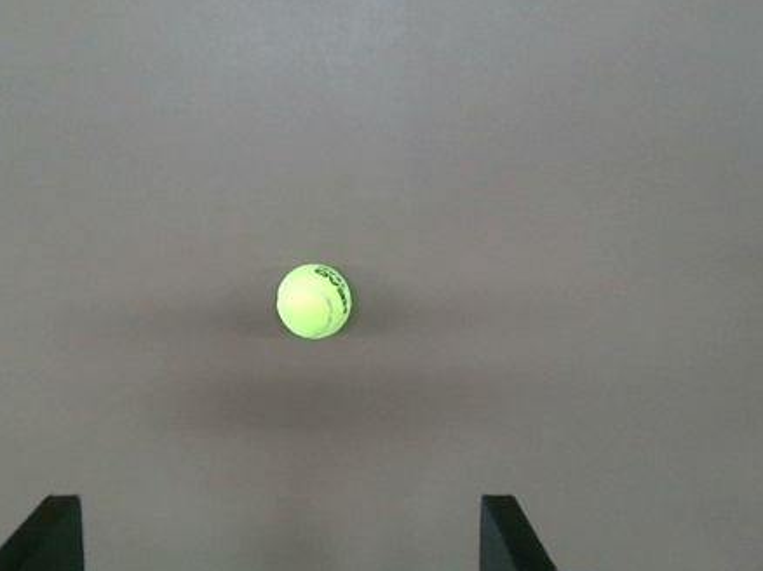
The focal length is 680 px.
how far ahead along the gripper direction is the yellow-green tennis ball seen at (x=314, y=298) That'd be 41.7 centimeters.
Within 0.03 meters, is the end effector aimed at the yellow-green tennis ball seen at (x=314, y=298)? yes
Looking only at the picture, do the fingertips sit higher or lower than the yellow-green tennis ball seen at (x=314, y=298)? In the picture, the fingertips appear lower than the yellow-green tennis ball seen at (x=314, y=298).
